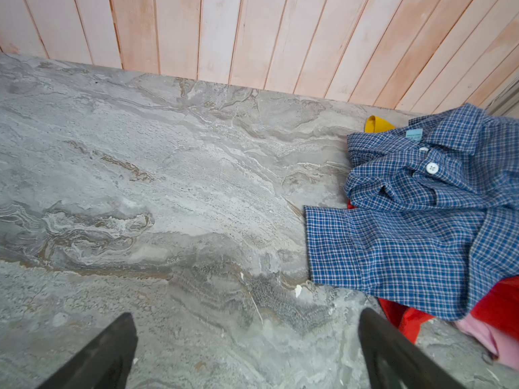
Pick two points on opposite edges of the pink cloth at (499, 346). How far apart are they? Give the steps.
Physical span ~ 2.4 cm
Edges: (494, 355), (507, 334)
Span in pixels = sqrt((507 - 494)**2 + (355 - 334)**2) = 25 px
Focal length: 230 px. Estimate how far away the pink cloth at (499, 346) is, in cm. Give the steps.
Depth = focal length * physical span / span in pixels = 230 * 2.4 / 25 = 22.1 cm
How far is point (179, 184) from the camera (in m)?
0.28
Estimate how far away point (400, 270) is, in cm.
23.4
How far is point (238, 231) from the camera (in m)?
0.27
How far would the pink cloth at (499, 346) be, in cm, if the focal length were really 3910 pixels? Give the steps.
Depth = focal length * physical span / span in pixels = 3910 * 2.4 / 25 = 375.4 cm
